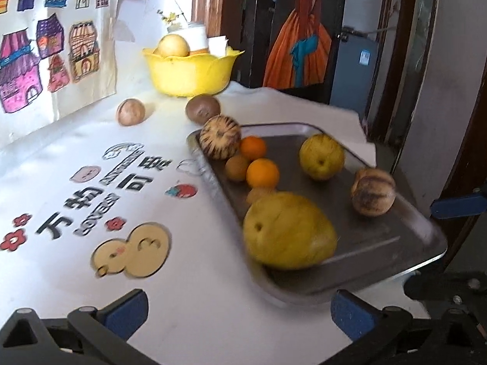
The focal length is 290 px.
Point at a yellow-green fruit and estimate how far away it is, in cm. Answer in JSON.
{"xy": [322, 156], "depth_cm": 28.4}
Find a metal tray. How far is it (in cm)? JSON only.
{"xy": [372, 256], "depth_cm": 22.7}
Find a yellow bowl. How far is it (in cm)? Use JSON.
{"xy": [192, 70], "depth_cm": 47.6}
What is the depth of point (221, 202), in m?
0.256
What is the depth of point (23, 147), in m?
0.304
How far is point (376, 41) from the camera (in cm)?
151.2
